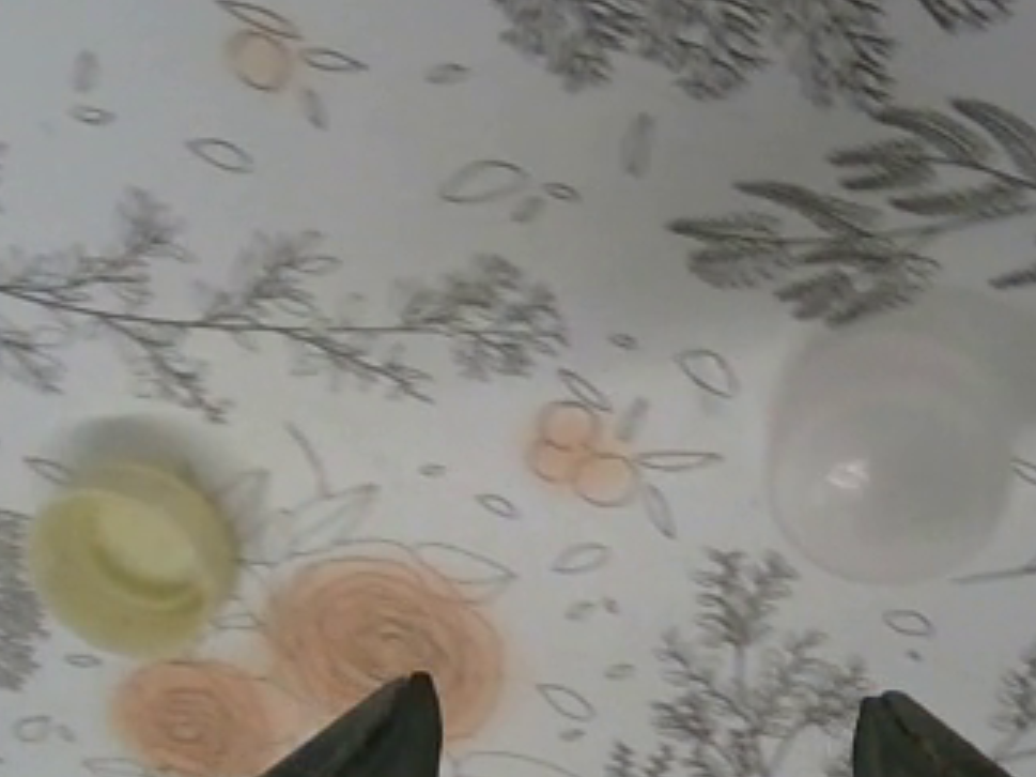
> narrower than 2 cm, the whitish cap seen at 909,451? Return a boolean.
false
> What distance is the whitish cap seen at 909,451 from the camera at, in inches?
around 6.9 in
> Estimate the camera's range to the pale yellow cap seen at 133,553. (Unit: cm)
around 20.4 cm
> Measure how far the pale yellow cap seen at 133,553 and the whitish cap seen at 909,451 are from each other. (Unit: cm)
around 12.4 cm
